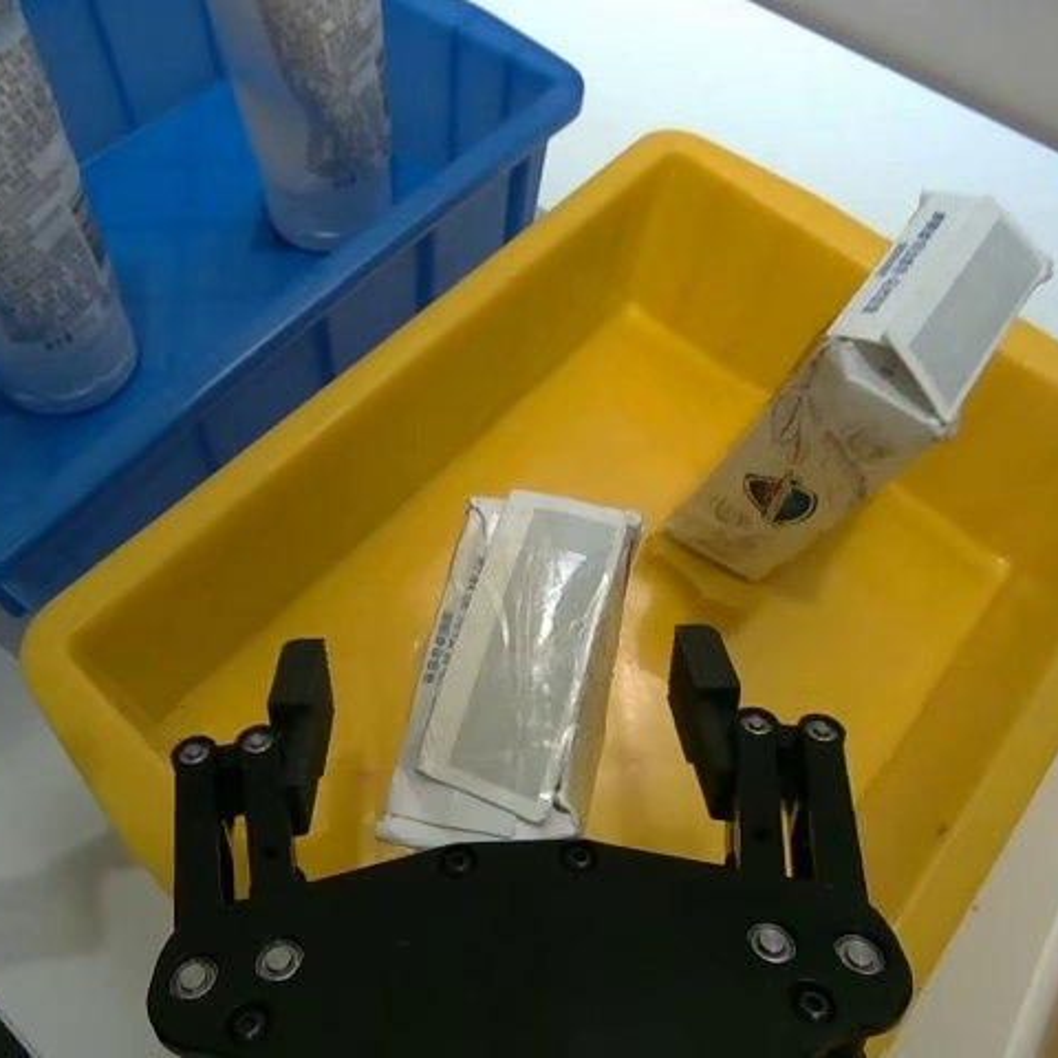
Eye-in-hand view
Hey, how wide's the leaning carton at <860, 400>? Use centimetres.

3.2 cm

